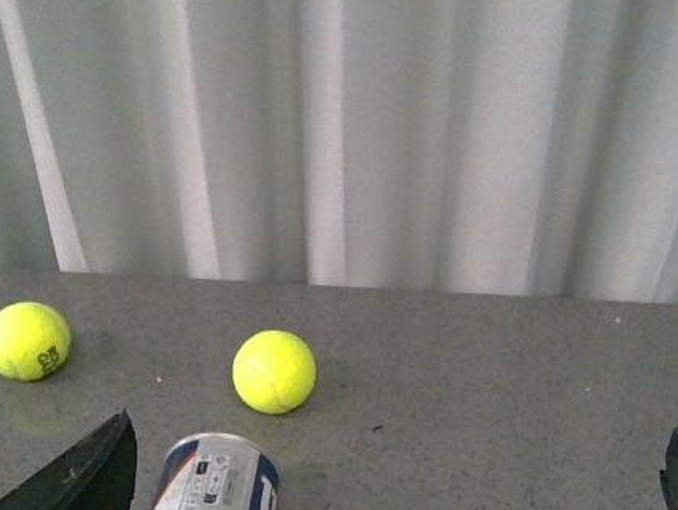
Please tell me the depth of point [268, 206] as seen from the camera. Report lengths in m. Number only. 0.715
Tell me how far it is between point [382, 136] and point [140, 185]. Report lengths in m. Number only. 0.279
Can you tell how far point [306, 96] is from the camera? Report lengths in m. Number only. 0.638
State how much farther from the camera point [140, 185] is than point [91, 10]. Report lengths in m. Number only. 0.100
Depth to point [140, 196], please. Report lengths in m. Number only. 0.726
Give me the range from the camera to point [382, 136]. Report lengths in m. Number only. 0.648
